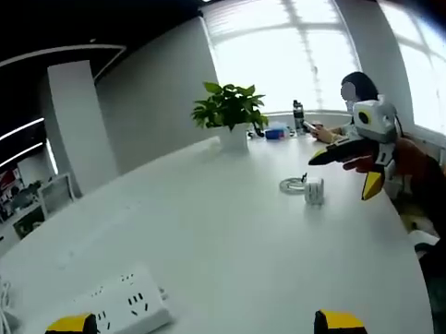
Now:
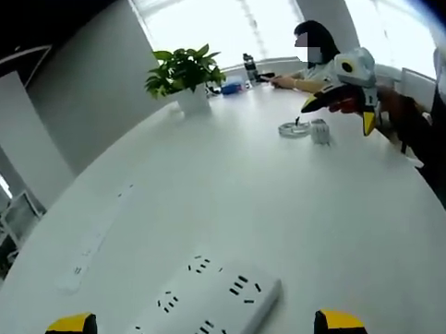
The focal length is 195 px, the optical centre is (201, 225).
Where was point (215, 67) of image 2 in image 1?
[257, 110]
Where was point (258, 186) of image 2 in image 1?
[223, 233]
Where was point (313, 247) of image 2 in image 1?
[227, 299]
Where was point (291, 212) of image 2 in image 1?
[232, 263]
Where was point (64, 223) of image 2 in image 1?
[82, 215]
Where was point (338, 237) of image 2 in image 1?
[258, 299]
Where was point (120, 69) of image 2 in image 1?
[184, 89]
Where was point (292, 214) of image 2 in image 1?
[231, 265]
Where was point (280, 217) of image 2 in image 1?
[220, 264]
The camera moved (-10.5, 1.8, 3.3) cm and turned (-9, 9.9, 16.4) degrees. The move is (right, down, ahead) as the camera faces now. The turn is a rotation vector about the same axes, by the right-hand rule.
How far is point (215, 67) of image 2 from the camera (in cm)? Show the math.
Same point in image 1: (257, 110)
Lens distortion: too large to triangulate
Depth by eye ≈ 64.0 cm
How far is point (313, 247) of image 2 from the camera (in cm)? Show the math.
Same point in image 1: (227, 299)
Lens distortion: too large to triangulate
Depth by eye ≈ 17.5 cm
